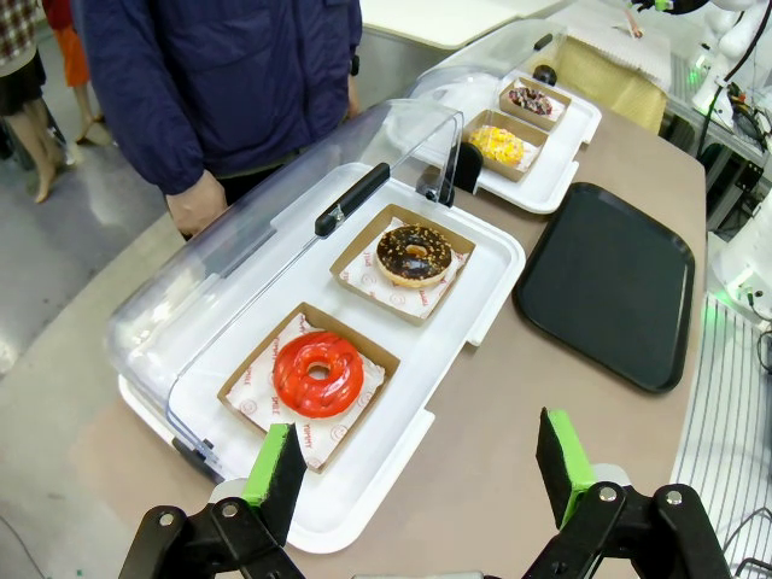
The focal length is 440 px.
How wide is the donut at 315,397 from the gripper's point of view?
Roughly 8.9 cm

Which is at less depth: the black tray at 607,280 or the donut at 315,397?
The donut

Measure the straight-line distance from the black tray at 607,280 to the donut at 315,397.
Roughly 44.7 cm

